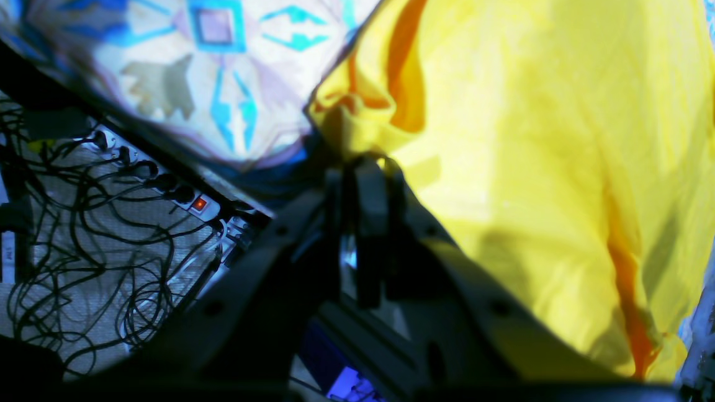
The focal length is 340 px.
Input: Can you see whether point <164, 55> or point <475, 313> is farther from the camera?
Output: point <164, 55>
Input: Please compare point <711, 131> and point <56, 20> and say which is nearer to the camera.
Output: point <56, 20>
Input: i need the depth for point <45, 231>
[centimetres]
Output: 64.7 cm
